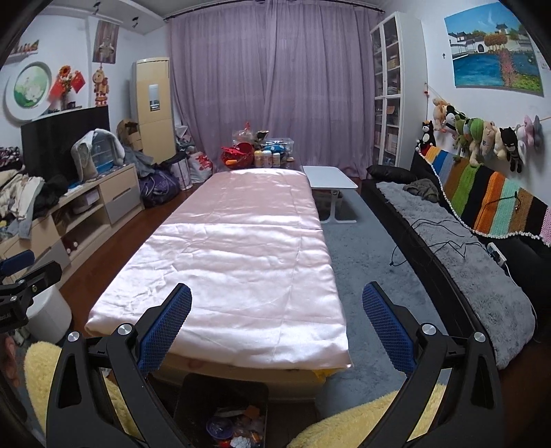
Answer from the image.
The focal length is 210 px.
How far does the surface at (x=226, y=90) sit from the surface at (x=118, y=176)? I'd say 1628 mm.
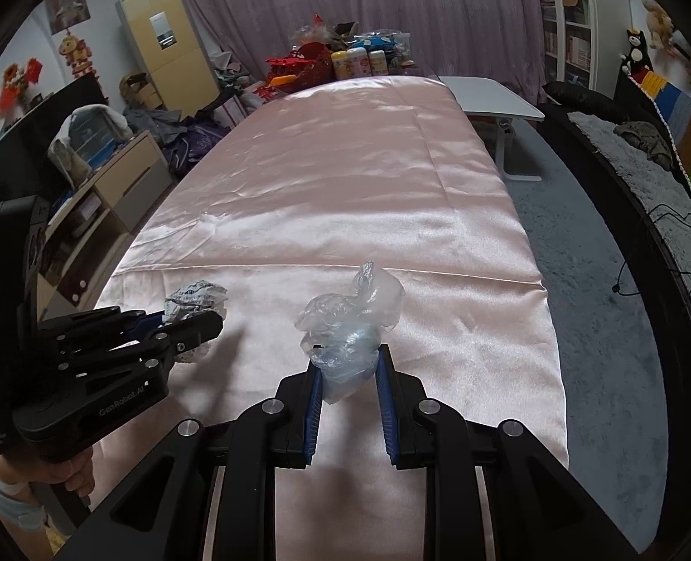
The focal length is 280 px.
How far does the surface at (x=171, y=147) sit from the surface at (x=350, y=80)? I'd say 1398 mm.
